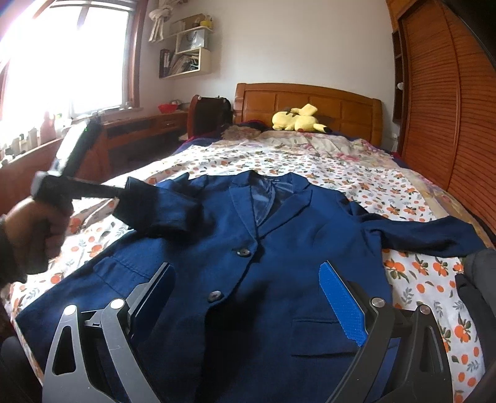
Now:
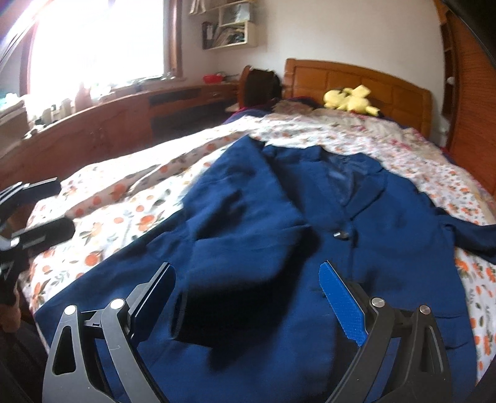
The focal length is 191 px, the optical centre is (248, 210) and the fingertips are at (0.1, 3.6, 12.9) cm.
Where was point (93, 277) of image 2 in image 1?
[56, 292]
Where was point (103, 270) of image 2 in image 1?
[63, 286]
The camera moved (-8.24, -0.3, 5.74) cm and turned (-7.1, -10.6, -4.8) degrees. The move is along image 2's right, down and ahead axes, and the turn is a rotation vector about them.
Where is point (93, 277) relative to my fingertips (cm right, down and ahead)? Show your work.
Match in image 1: (56, 292)
Lens distortion: too large to triangulate
Estimated depth ≈ 15.8 cm
Right of the camera ≈ -18.2 cm
Down from the camera ≈ 7.8 cm
Offset = (right, down, depth) - fingertips = (-18.2, 7.8, 15.8) - (0.1, 3.6, 12.9) = (-18.3, 4.2, 2.9) cm
If I closed now, would that point be between the fingertips? no
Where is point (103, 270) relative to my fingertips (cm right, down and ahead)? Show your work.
Match in image 1: (63, 286)
Lens distortion: too large to triangulate
Estimated depth ≈ 17.2 cm
Right of the camera ≈ -17.4 cm
Down from the camera ≈ 7.2 cm
Offset = (right, down, depth) - fingertips = (-17.4, 7.2, 17.2) - (0.1, 3.6, 12.9) = (-17.5, 3.6, 4.3) cm
If I closed now, would that point be between the fingertips? no
